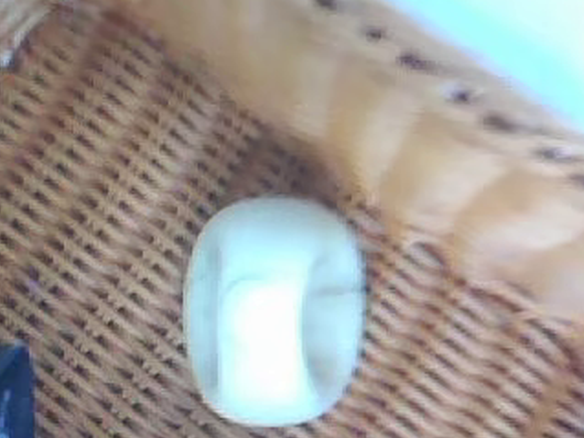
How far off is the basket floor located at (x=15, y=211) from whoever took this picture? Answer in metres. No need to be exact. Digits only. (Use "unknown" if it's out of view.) 0.27
